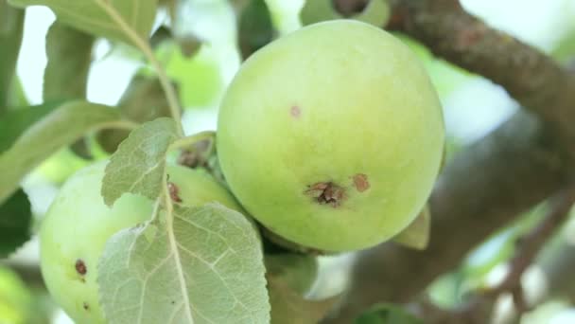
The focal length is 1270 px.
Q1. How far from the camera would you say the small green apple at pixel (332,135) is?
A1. approximately 31.4cm

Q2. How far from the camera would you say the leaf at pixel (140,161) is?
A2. approximately 32.8cm

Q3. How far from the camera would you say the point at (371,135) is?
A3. approximately 31.4cm

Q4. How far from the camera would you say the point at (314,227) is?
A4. approximately 33.7cm

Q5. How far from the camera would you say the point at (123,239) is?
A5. approximately 32.0cm

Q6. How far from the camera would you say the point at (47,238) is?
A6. approximately 34.5cm

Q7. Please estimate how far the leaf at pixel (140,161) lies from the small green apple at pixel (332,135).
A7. approximately 5.1cm

